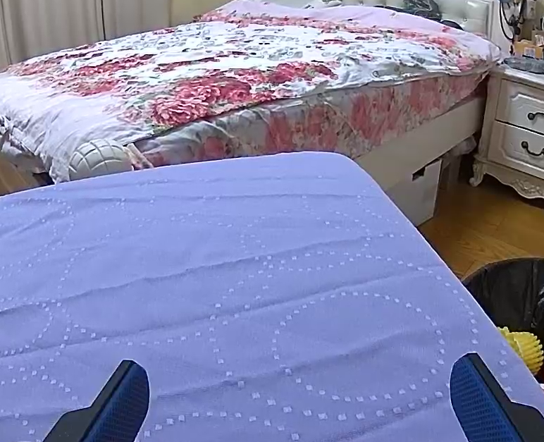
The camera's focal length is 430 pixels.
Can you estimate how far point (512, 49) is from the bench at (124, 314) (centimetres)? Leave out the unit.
208.4
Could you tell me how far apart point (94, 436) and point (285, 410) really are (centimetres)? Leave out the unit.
14.5
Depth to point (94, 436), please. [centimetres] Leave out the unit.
7.8
